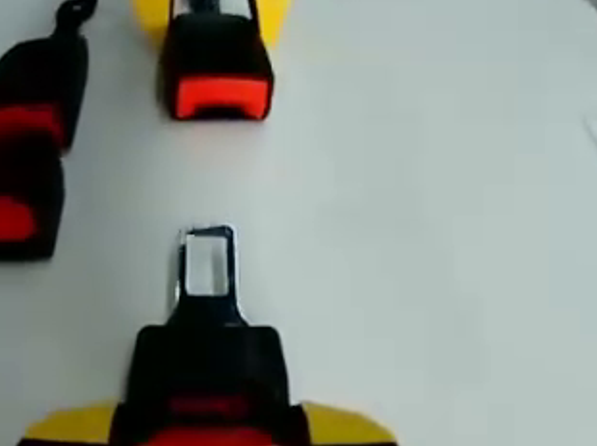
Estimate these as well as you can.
Q: Of pixel [361, 212] and pixel [114, 264], which lies nearer to the camera? Tell me briefly.
A: Pixel [114, 264], by the look of it.
Q: What depth does the camera see pixel [18, 116] at (centimetres)? Tell me briefly.
A: Somewhere near 13.9 cm.
Q: At what distance from the camera does pixel [534, 133] appear (centimetres)? Tell me briefly.
A: The depth is 26.9 cm.
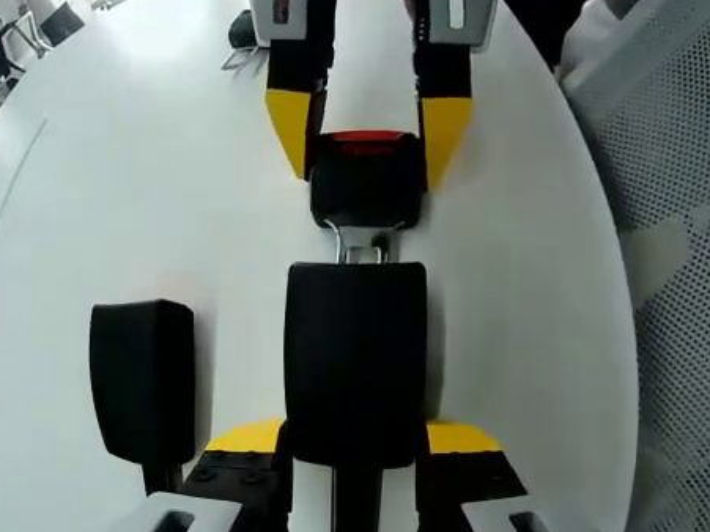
Q: Of pixel [159, 287] and pixel [380, 85], which lies nearer to the camera? Tell me briefly.
A: Pixel [159, 287], by the look of it.
Q: What depth does the camera see pixel [241, 389] at (centimetres)? Tell me briefly.
A: Somewhere near 13.1 cm.
Q: At what distance from the camera does pixel [273, 166] appear (centimetres)? Tell me briefly.
A: The depth is 16.9 cm.
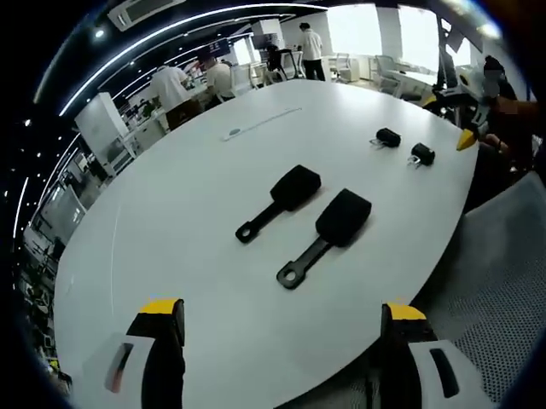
Q: Of pixel [260, 256] and pixel [378, 146], which lies nearer to the camera? Tell me briefly.
A: Pixel [260, 256], by the look of it.
Q: What depth does the camera see pixel [294, 269] at (centimetres)? Tell me briefly.
A: Somewhere near 22.7 cm.
Q: At what distance from the camera does pixel [280, 164] appear (centimetres)? Tell me briefly.
A: The depth is 37.5 cm.
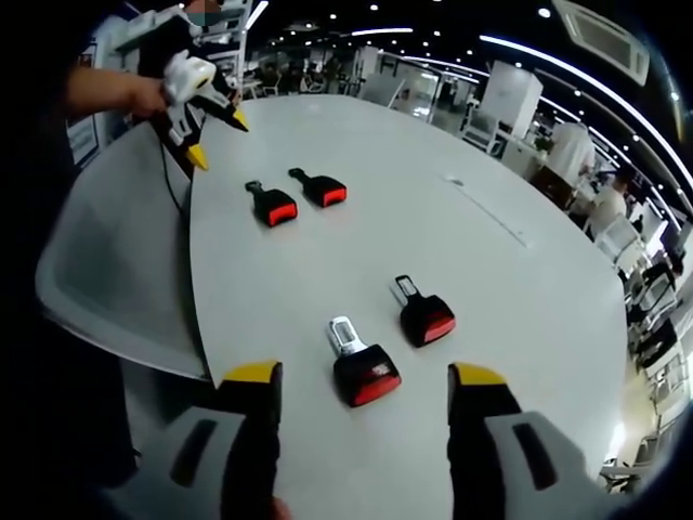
Q: Of pixel [195, 273] and pixel [443, 134], which lies nearer to the camera? Tell me briefly.
A: Pixel [195, 273], by the look of it.
Q: What depth does the camera see pixel [302, 145] at (centimetres)? Tell me briefly.
A: Somewhere near 54.7 cm.
Q: At what distance from the camera does pixel [335, 122] appear (centimetres)? Tell me briefly.
A: The depth is 75.0 cm.
